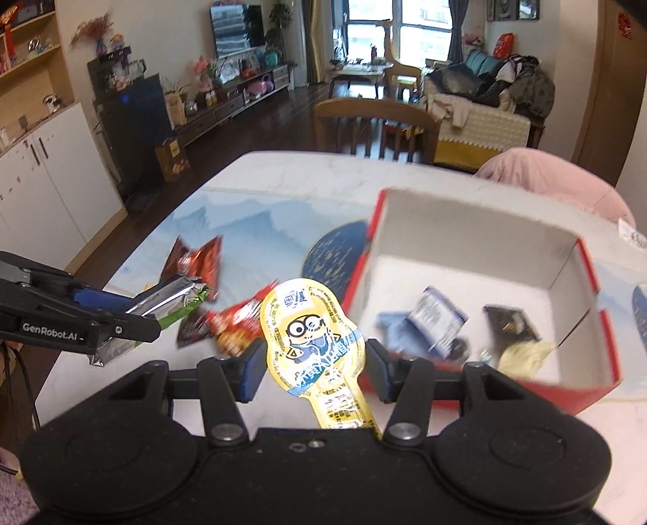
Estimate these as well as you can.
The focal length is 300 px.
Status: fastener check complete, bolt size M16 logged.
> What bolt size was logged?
M16
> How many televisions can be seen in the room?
Just one
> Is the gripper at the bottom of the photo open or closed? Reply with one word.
Open
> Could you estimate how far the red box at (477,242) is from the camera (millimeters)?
I'd estimate 347 mm.
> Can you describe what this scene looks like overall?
A black gripper is in front of a pale, marble-patterned table in a home, with a few shiny wrapped packets and an open box on it. A second robot arm reaches in from the left. Behind the table are wooden chairs, a sofa piled with clothes, a television and bright windows.
